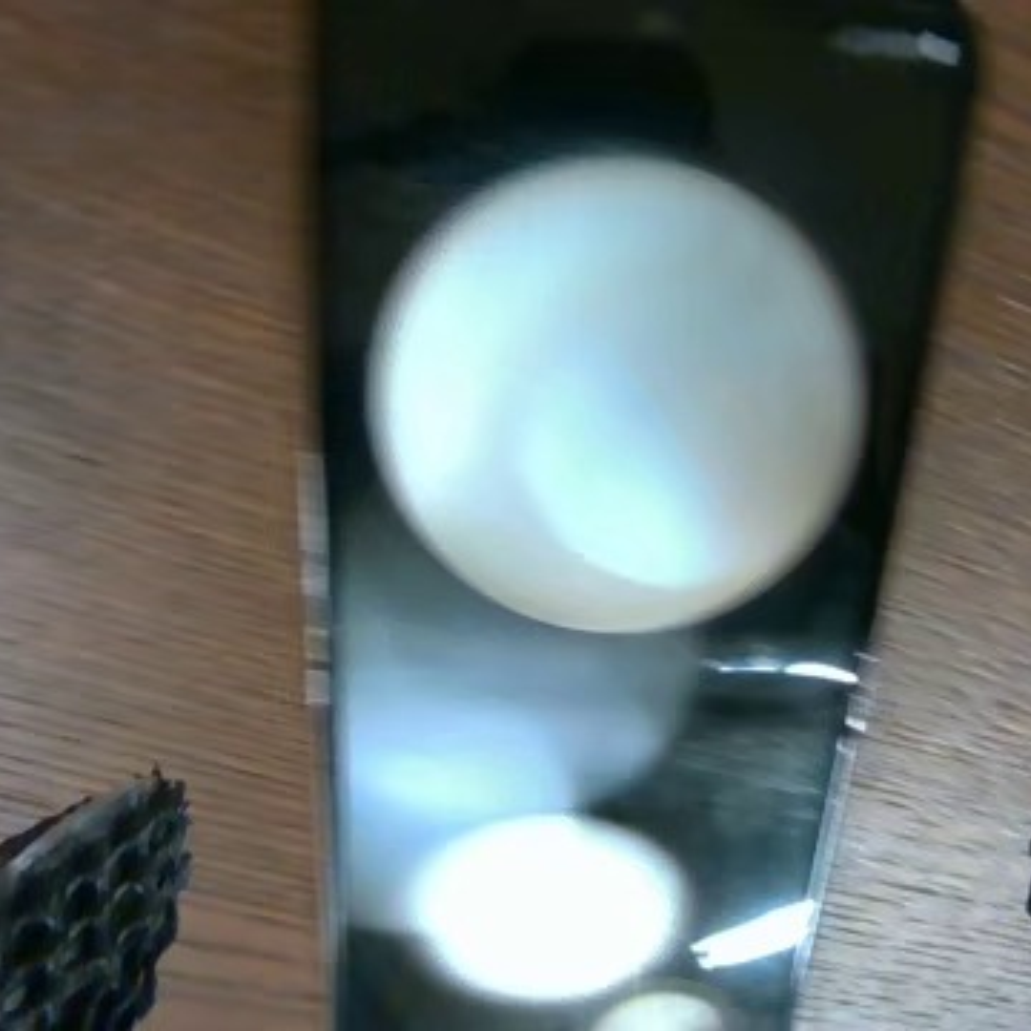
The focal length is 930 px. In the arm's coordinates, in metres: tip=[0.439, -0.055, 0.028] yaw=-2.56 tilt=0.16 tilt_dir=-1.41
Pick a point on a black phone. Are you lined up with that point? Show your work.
Black phone: pixel (806, 95)
Where the gripper would land: (609, 697)
Gap right in the picture ~ 0.022 m
Gap up in the picture ~ 0.075 m
Picture right, in the arm's axes = (cos(yaw), sin(yaw)) = (cos(-2.56), sin(-2.56)) = (-0.836, -0.549)
Picture up, in the arm's axes = (-sin(yaw), cos(yaw)) = (0.549, -0.836)
Move = gap right * picture right + gap up * picture up = 0.022 * (-0.836, -0.549) + 0.075 * (0.549, -0.836) = (0.023, -0.075) m
Goal = tip + move = (0.439, -0.055) + (0.023, -0.075) = (0.462, -0.130) m
Length of the move = sqrt(0.023**2 + (-0.075)**2) = 0.078 m
Lined up (within 0.02 m)? 0.078 >= 0.02, so no
